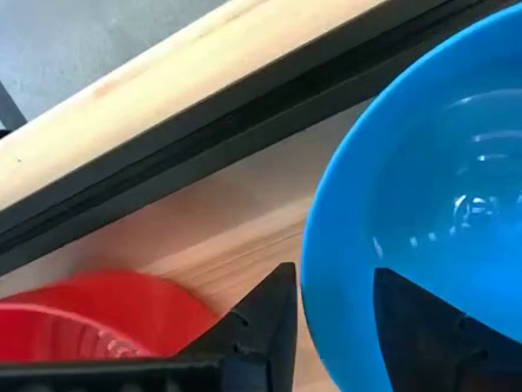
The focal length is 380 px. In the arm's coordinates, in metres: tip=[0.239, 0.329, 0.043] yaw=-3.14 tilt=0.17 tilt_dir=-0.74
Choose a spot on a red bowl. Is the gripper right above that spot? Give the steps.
Red bowl: pixel (54, 330)
Spot straight below the gripper: (340, 282)
Gap right in the image: about -0.123 m
Gap up in the image: about -0.042 m
Image right, in the arm's axes = (cos(yaw), sin(yaw)) = (cos(-3.14), sin(-3.14)) = (-1.000, -0.002)
Image up, in the arm's axes = (-sin(yaw), cos(yaw)) = (0.002, -1.000)
Move = gap right * image right + gap up * image up = -0.123 * (-1.000, -0.002) + (-0.042) * (0.002, -1.000) = (0.123, 0.042) m
Target = tip + move = (0.239, 0.329) + (0.123, 0.042) = (0.362, 0.371) m
Length of the move = sqrt(0.123^2 + 0.042^2) = 0.130 m
Lined up (within 0.02 m)? 0.130 >= 0.02, so no
